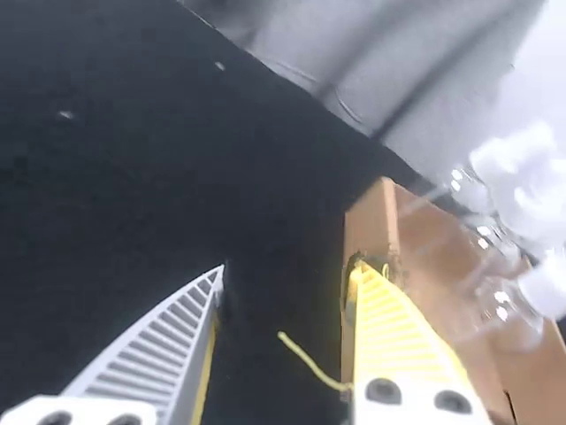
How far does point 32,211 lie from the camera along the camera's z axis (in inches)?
8.37

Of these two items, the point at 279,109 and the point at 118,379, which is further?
the point at 279,109

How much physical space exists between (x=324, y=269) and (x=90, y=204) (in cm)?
15.9

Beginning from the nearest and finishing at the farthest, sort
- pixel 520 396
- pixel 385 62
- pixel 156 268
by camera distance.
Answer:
pixel 156 268 → pixel 520 396 → pixel 385 62

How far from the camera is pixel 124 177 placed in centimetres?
25.6

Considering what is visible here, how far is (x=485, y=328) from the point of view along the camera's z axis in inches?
12.72

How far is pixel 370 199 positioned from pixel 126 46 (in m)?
0.243

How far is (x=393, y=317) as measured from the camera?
0.103 metres

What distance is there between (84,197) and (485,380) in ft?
0.967

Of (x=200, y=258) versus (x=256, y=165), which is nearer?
(x=200, y=258)

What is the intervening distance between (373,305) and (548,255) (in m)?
0.118

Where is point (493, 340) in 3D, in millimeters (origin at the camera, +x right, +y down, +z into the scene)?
(173, 104, 319)

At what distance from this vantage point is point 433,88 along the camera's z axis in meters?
0.636

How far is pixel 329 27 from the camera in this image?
0.594 meters

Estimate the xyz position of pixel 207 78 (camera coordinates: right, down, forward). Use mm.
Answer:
(-63, -123, 380)

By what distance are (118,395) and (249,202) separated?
226 millimetres

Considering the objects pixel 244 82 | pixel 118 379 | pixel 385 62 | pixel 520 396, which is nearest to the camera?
pixel 118 379

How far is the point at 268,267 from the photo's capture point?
26.4cm

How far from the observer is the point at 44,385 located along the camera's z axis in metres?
0.166

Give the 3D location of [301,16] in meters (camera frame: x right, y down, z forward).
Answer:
(0.040, -0.287, 0.603)

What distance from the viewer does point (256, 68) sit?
44.3 cm

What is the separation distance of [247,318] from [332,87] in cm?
50.6

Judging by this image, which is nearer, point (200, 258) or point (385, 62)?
point (200, 258)
